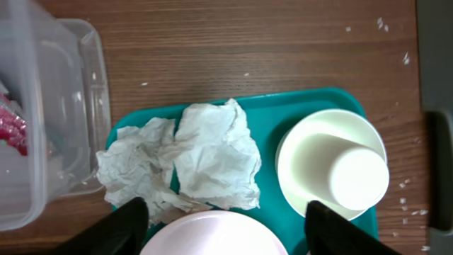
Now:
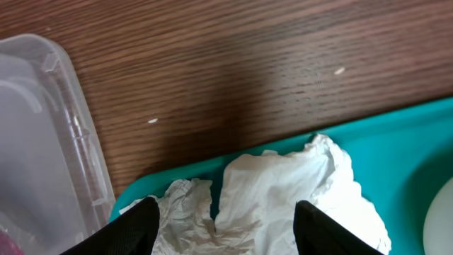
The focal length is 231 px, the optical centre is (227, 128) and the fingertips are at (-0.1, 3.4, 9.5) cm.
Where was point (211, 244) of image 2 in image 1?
[172, 145]
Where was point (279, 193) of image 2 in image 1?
[210, 125]
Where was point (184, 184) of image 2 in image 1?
[158, 121]
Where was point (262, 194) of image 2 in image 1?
[202, 124]
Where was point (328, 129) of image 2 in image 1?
[237, 98]
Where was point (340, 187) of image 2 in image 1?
[240, 129]
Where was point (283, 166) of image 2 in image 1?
[213, 110]
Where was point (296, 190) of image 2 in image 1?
[218, 123]
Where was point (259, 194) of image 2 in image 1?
[200, 123]
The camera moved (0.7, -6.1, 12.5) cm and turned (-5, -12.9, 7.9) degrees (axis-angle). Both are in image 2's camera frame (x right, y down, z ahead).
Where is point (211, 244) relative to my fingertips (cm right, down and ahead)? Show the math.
Match in image 1: (172, 145)
Lens distortion: small
Without the rotation = (172, 145) rotated by (5, 12.9, -7.9) degrees = (226, 128)
Disparity in y = 128 - 244 = -116 px
Pixels from centre = 128 - 128 = 0 px
Depth = (focal length * move down - pixels from centre * move ahead) / disparity = (231 * (-6.1) - 0 * 12.5) / (-116) = (-1409.1 - 0) / (-116) = -1409.1 / (-116) = 12.1 cm
Right of the camera = (x - centre x) * depth / focal length = (211 - 227) * 12.1 / 231 = -0.8 cm
Down from the camera = (y - centre y) * depth / focal length = (244 - 128) * 12.1 / 231 = 6.1 cm
From the fingertips = (right, down, depth) - fingertips = (-0.8, 6.1, 12.1) - (-0.1, 3.4, 9.5) = (-0.7, 2.7, 2.6) cm
Between the fingers? no
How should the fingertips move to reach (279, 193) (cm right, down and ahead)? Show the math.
Match in image 1: (210, 125)
Lens distortion: small
Without the rotation = (210, 125) rotated by (5, 12.9, -7.9) degrees = (261, 103)
Disparity in y = 103 - 193 = -90 px
Pixels from centre = 103 - 128 = -25 px
Depth = (focal length * move down - pixels from centre * move ahead) / disparity = (231 * (-6.1) - (-25) * 12.5) / (-90) = (-1409.1 - (-312.5)) / (-90) = -1096.6 / (-90) = 12.2 cm
Right of the camera = (x - centre x) * depth / focal length = (279 - 227) * 12.2 / 231 = 2.7 cm
Down from the camera = (y - centre y) * depth / focal length = (193 - 128) * 12.2 / 231 = 3.4 cm
From the fingertips = (right, down, depth) - fingertips = (2.7, 3.4, 12.2) - (-0.1, 3.4, 9.5) = (2.8, 0.0, 2.7) cm
Between the fingers? no
